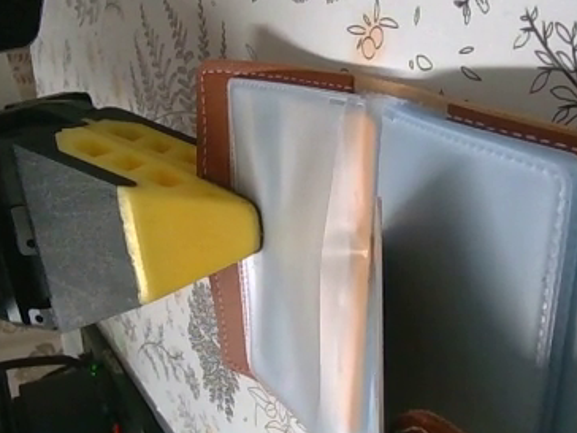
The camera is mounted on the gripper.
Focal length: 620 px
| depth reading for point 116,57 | 35.2 cm |
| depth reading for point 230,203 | 17.6 cm |
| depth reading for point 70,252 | 18.5 cm |
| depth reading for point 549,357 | 8.5 cm |
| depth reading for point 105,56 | 37.3 cm |
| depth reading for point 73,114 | 21.2 cm |
